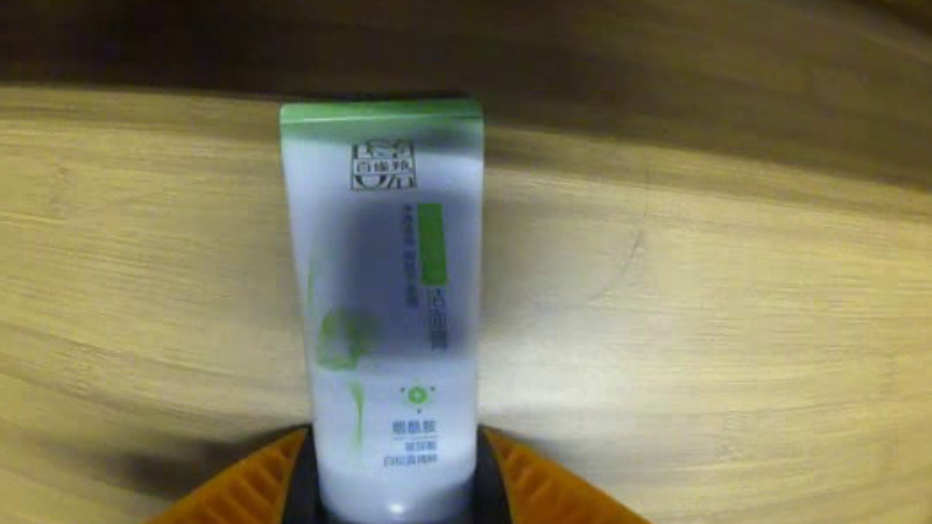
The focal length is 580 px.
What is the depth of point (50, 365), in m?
0.143
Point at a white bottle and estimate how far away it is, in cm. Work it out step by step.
Position in the image: (377, 156)
Endpoints: (306, 354), (474, 354)
Size in pixels = 474 − 306 = 168 px
Real size ≈ 3.7 cm
Distance from the camera = focal length × real size ÷ size in pixels = 580 × 3.7 ÷ 168 = 12.8 cm
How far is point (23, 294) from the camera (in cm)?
14.8
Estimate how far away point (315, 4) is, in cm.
16.3
